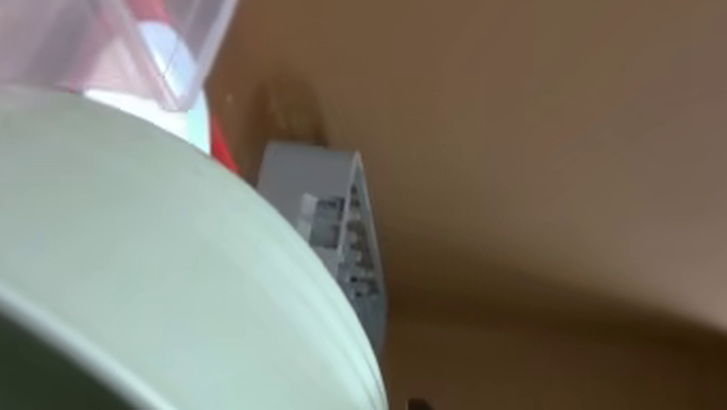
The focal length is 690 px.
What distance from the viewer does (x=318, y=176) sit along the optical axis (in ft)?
2.401

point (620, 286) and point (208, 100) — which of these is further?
point (620, 286)

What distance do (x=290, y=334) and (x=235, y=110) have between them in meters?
0.600

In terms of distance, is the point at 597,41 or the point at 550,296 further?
the point at 550,296

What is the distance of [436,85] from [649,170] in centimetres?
27.8

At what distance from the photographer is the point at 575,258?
969mm

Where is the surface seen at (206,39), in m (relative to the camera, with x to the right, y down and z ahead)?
(-0.071, -0.076, 0.313)

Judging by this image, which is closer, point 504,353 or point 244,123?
point 244,123

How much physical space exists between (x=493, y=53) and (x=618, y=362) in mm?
681

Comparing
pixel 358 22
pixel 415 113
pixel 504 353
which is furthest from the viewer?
pixel 504 353

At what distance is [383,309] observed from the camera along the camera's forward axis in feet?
3.618

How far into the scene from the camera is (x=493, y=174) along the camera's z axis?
839 mm

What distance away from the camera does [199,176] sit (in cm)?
8.2

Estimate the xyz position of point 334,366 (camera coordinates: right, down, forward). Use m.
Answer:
(-0.003, 0.018, 0.078)

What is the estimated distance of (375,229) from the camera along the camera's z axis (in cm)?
97.9

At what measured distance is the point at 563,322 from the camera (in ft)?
3.736

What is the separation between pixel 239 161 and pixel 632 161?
0.446 metres

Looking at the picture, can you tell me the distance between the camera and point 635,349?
1.138 meters

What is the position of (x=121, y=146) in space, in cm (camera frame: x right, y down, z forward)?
(-2.7, -0.6, 7.7)

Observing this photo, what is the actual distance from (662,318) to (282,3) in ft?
2.634

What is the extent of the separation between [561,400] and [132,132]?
44.79 inches

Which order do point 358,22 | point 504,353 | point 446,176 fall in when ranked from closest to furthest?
point 358,22 → point 446,176 → point 504,353

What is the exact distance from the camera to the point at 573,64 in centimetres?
67.1
